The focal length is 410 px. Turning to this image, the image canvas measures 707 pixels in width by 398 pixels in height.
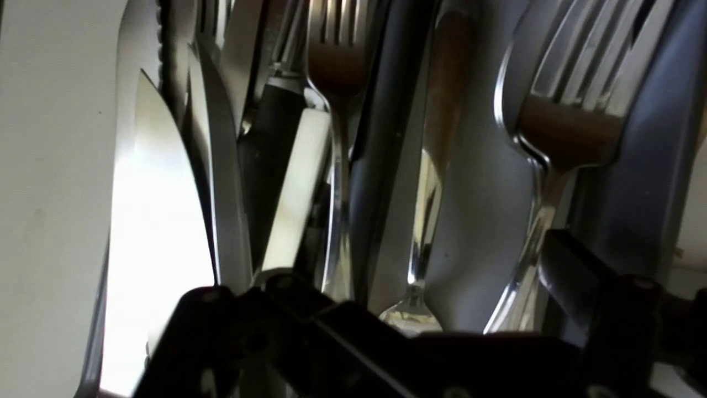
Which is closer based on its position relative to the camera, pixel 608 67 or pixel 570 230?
pixel 608 67

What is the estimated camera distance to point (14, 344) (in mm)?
209

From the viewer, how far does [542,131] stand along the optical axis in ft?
0.563

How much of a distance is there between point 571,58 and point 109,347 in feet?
0.795

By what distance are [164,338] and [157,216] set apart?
10.0cm

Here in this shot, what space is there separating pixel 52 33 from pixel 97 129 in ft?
0.171

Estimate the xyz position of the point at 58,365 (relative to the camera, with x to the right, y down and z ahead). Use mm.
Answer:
(-153, 85, 209)

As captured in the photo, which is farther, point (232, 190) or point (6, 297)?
point (6, 297)

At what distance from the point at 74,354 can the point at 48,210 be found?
74 millimetres

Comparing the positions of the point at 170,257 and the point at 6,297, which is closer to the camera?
the point at 170,257

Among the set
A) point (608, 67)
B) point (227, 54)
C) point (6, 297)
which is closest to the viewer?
point (608, 67)

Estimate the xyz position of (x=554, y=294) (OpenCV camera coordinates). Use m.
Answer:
(0.075, 0.035, 0.152)

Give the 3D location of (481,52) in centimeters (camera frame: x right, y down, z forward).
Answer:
(5.8, -6.9, 18.8)

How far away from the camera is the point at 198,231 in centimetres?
17.6

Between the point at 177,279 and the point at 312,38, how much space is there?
121mm

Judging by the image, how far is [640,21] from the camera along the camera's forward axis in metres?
0.160

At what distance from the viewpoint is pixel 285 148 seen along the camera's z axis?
7.26 inches

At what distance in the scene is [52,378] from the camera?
0.686 feet

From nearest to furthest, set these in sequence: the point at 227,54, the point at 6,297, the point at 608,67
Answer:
the point at 608,67 → the point at 227,54 → the point at 6,297

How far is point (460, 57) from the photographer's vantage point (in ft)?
0.612

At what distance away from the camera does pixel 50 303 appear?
0.208 metres

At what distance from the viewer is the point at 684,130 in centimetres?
14.5

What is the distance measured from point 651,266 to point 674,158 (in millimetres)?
40
